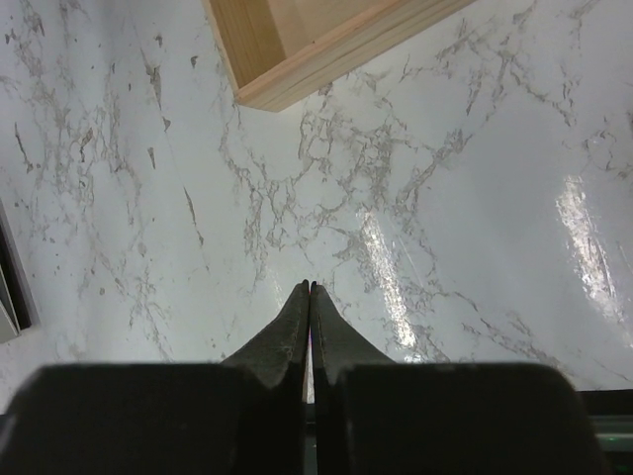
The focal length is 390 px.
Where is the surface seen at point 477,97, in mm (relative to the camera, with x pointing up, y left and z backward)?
(82, -95, -224)

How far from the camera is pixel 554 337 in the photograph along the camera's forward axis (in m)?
0.22

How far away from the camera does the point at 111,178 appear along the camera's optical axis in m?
0.39

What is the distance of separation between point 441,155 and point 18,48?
494 mm

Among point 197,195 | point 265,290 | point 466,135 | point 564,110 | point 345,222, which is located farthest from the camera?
point 197,195

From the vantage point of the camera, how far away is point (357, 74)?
256mm

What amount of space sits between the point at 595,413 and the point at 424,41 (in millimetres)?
239

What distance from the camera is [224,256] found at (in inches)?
13.24

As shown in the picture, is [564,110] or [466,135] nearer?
[564,110]

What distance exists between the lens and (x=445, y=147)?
0.24 meters

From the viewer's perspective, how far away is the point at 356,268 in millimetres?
277

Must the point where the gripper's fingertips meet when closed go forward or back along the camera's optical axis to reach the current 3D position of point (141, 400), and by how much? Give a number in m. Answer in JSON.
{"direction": "back", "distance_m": 0.117}

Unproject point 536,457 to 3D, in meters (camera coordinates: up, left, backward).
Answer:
(-0.017, -0.017, -0.029)

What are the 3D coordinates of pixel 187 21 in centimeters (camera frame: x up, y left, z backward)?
(18.0, 10.6, -31.8)

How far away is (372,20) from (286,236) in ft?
0.52

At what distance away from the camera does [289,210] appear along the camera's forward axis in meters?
0.30

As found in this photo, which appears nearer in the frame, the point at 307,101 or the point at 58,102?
the point at 307,101

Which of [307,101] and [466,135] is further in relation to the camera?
[307,101]

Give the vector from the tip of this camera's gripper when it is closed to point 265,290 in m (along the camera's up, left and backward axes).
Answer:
(-0.022, 0.039, -0.171)

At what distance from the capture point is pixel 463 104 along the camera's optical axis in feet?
0.75

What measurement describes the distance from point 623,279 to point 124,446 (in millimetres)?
249

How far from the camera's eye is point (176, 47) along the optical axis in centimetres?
32.7

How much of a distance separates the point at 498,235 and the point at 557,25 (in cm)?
11.5

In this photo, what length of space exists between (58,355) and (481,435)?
601 mm

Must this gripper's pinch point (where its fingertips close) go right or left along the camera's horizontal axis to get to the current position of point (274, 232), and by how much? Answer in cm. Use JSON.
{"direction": "left", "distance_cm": 3.0}

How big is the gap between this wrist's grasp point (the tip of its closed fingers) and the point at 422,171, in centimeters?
13.5

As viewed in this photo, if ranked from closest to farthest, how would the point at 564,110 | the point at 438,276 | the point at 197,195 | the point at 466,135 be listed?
the point at 564,110 < the point at 466,135 < the point at 438,276 < the point at 197,195
